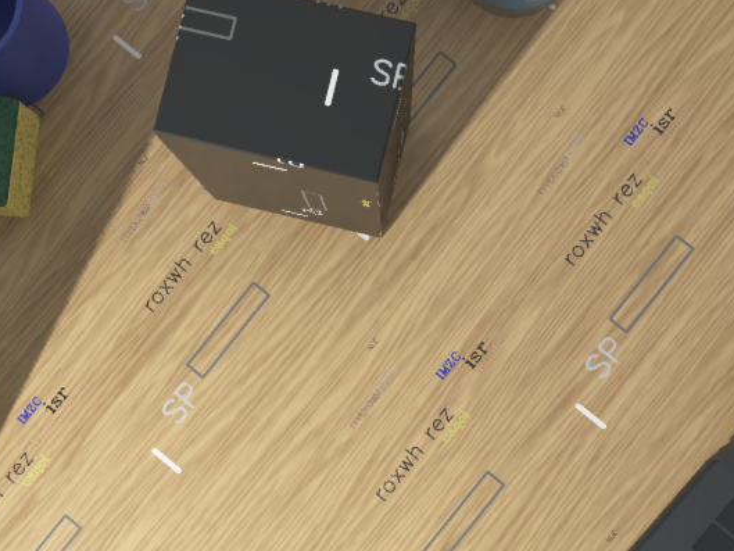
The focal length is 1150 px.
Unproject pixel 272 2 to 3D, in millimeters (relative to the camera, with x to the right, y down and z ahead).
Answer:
(-37, -107, 454)

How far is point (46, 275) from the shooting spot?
1.990 ft

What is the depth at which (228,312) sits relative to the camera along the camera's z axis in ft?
1.976

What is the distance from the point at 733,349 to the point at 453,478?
159 millimetres

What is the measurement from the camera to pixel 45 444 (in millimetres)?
598

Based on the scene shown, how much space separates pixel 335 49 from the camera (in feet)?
1.480

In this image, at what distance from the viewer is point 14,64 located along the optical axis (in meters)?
0.562

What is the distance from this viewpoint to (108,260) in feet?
1.991

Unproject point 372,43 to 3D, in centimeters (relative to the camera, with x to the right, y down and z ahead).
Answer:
(0.2, -9.0, 45.1)

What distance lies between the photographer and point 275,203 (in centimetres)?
56.8

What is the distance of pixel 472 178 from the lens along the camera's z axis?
1.990 ft
